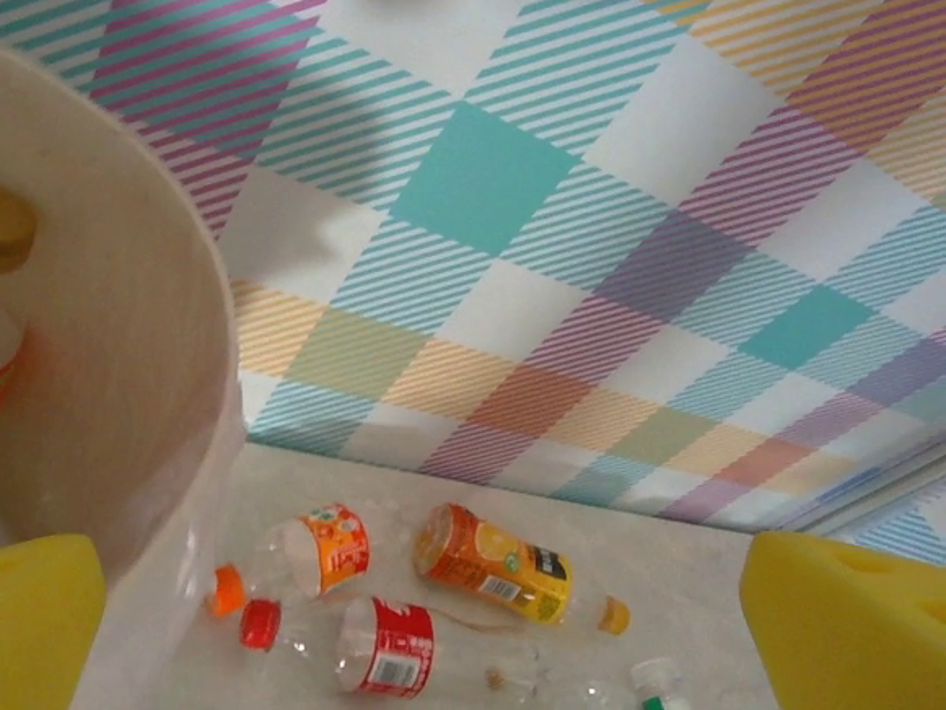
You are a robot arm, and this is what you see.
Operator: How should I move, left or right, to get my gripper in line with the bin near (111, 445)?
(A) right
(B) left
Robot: B
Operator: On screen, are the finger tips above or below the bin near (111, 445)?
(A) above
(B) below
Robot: B
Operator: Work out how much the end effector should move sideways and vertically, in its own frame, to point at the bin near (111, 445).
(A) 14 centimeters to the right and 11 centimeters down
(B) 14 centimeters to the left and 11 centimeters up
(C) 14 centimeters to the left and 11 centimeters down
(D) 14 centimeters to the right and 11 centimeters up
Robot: C
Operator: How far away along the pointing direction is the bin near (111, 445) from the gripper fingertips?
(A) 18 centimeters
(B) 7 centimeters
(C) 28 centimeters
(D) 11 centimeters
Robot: A
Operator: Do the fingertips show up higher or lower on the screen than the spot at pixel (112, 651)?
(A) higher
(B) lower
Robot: A
